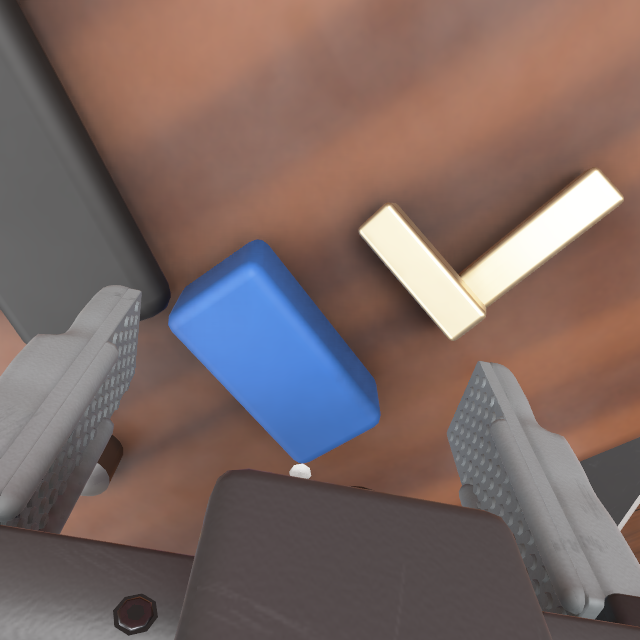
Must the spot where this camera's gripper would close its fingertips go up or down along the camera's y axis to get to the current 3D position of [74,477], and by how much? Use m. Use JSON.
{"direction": "down", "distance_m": 0.020}

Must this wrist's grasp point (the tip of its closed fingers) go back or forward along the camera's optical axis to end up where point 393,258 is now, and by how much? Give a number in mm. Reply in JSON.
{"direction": "forward", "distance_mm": 23}

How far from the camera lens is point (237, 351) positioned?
186 millimetres

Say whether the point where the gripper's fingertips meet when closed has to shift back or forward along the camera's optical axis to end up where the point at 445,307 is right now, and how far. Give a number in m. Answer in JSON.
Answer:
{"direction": "forward", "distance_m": 0.021}

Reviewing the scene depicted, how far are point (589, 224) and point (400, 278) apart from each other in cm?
6.3

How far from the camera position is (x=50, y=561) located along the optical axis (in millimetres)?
64

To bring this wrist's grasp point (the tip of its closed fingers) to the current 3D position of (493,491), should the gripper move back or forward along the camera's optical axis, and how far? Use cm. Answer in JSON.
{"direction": "back", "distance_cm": 2.7}

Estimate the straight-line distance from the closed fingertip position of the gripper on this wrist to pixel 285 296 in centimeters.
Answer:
3.3

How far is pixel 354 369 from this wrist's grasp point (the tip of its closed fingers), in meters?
0.050

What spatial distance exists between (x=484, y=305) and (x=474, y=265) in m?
0.014

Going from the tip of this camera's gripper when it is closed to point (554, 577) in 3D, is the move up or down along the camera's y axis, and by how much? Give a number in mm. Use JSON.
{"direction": "down", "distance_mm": 32}

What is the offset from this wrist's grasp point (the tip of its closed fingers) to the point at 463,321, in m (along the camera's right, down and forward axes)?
(0.051, -0.013, 0.020)

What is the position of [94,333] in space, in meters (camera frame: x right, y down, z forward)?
(-0.051, 0.003, 0.123)

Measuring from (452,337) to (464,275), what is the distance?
2.4 centimetres

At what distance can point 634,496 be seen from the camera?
0.895 meters

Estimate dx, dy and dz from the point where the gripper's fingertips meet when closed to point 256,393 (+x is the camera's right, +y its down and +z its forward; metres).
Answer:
(-0.018, 0.013, 0.037)

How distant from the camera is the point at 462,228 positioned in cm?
19.7

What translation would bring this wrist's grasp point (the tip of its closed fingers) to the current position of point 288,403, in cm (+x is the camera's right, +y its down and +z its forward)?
(-0.7, 1.7, 3.9)

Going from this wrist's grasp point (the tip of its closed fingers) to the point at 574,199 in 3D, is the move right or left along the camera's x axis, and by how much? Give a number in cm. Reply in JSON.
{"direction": "right", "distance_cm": 8.7}

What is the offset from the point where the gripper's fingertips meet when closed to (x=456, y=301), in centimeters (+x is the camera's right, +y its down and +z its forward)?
(4.9, -1.9, 2.0)
